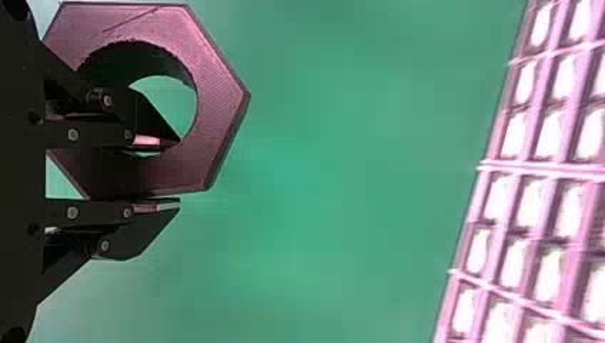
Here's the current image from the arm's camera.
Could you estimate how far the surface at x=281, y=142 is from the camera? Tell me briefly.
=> Close to 35.3 cm.
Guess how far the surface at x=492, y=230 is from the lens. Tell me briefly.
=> It's 41.4 cm away.
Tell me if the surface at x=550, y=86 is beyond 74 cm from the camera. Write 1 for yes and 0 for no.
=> 0
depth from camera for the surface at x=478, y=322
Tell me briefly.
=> It's about 39.7 cm away.
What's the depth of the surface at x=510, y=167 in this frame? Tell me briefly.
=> It's roughly 42.1 cm from the lens.
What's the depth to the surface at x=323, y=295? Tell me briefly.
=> Approximately 38.7 cm.
